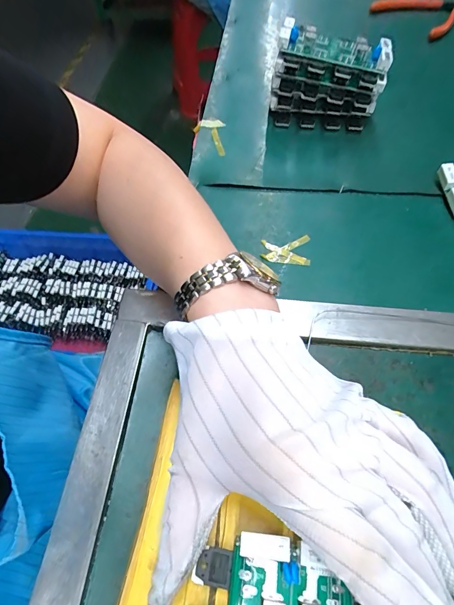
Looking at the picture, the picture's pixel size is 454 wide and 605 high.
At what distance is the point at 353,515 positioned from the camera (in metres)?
0.126

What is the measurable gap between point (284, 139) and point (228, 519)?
353 mm

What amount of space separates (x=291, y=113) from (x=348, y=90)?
58 millimetres

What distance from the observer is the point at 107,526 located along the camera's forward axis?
0.181 meters

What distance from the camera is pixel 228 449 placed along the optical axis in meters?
0.145

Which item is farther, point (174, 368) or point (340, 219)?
point (340, 219)

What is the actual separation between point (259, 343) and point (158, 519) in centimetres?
10.6

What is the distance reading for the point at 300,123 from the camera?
38.7 cm

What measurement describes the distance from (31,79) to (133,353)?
0.623 ft

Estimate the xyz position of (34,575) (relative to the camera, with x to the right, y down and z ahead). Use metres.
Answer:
(-0.119, 0.168, 0.198)

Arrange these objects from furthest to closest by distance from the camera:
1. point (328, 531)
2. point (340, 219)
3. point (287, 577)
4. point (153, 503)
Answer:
point (340, 219), point (153, 503), point (287, 577), point (328, 531)

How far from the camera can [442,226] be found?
11.93 inches

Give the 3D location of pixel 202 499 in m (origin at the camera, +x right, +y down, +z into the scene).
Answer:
(-0.011, 0.088, 0.147)

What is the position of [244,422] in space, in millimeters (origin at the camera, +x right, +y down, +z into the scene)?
(7, 52, 145)

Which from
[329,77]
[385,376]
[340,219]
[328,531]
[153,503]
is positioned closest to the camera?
[328,531]

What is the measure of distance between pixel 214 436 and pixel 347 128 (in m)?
0.365

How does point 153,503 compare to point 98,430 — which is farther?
point 98,430

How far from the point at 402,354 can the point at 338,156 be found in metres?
0.215

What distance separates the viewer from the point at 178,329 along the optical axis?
0.177 meters

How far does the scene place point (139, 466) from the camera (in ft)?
0.644

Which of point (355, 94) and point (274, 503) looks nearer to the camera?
point (274, 503)

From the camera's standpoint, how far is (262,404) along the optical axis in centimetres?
14.8

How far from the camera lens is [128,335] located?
24.1cm
